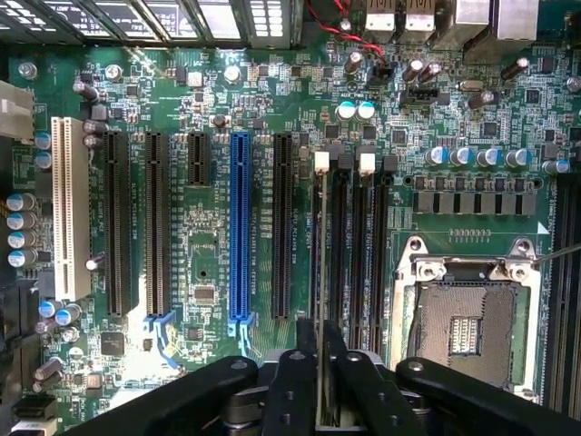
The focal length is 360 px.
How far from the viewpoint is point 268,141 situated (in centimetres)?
17.8

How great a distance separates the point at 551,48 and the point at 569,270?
0.366 feet

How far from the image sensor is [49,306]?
0.569ft

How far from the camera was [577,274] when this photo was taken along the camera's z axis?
18.0cm

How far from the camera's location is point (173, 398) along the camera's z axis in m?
0.083

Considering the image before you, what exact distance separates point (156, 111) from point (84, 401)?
0.508 feet

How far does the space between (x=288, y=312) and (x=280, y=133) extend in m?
0.088

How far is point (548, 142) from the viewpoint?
17.8 cm

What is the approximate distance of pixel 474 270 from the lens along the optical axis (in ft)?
0.593

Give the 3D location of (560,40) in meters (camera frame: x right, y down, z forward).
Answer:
(0.134, -0.090, 0.175)

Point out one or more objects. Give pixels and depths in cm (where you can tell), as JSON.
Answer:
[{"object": "bare CPU socket", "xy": [463, 318], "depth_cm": 18.2}, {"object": "ram", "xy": [322, 254]}, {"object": "white latch", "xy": [320, 162], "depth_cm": 16.2}]

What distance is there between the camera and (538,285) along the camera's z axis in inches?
7.15

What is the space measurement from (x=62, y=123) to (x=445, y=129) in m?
0.182

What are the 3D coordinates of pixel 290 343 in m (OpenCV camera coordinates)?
(0.001, 0.063, 0.184)

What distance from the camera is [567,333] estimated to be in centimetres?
18.4
